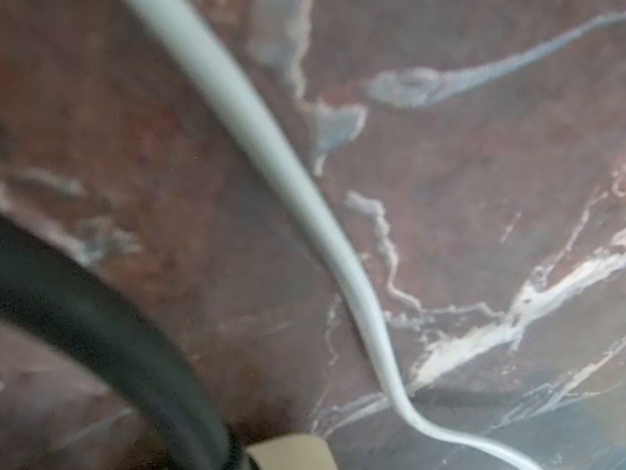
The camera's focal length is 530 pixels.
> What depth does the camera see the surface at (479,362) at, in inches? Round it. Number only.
5
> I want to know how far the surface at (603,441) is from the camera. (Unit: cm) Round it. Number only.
28
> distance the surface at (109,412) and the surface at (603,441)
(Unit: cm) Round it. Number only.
28
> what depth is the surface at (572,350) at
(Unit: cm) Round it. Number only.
16
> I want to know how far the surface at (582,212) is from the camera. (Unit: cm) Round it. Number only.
11
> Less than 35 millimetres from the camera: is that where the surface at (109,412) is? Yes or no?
No
